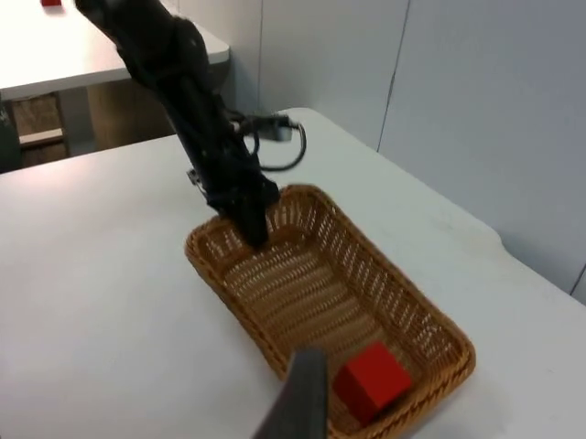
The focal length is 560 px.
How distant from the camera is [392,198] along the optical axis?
0.895m

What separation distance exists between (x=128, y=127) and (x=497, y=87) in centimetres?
95.3

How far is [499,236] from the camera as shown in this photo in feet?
2.783

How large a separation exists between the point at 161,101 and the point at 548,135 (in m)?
0.498

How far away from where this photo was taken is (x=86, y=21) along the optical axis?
1.359 m

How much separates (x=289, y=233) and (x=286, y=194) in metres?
0.056

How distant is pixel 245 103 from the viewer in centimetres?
135.3

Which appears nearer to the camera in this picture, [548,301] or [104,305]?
[104,305]

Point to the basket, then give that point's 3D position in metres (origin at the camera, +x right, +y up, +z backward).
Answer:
(310,283), at (0.024, -0.061, -0.699)

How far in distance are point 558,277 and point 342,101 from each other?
0.491 metres

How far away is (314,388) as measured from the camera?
0.094 meters

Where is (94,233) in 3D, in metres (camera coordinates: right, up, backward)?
(-0.263, 0.002, -0.749)

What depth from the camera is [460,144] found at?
85.6 cm

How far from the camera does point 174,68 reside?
1.728ft

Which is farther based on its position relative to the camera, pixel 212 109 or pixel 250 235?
pixel 250 235

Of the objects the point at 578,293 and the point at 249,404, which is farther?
the point at 578,293

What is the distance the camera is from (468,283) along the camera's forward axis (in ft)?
2.460

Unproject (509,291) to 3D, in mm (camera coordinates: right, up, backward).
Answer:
(288, -74, -745)
